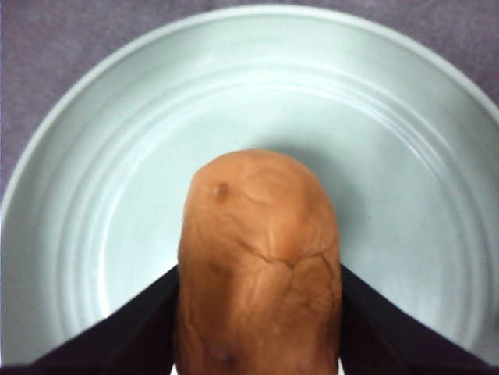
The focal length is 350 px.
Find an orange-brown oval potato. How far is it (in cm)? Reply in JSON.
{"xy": [259, 310], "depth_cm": 8.3}
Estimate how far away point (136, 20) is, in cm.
16.3
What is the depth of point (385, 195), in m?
0.137
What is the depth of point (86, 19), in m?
0.166
